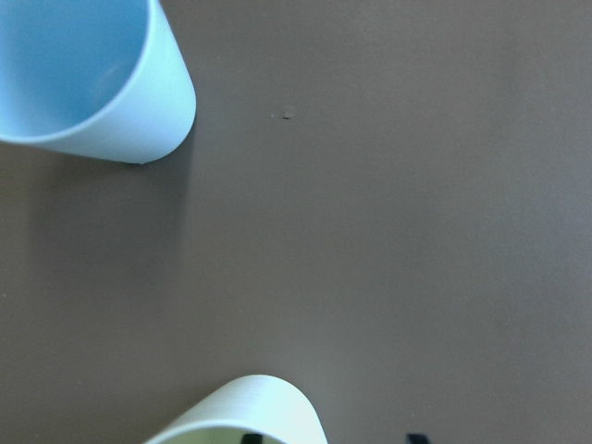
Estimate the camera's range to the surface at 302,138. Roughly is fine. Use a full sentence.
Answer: The camera depth at the surface at 302,138 is 0.21 m.
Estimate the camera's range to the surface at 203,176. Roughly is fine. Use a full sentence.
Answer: The camera depth at the surface at 203,176 is 0.21 m.
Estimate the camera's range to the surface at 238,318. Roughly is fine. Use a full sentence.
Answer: The camera depth at the surface at 238,318 is 0.21 m.
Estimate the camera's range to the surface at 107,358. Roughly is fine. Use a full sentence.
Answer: The camera depth at the surface at 107,358 is 0.21 m.
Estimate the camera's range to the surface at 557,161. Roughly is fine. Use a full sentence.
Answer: The camera depth at the surface at 557,161 is 0.20 m.
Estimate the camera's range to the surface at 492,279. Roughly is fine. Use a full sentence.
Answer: The camera depth at the surface at 492,279 is 0.20 m.
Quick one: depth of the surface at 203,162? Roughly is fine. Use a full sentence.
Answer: The surface at 203,162 is at a depth of 0.21 m.
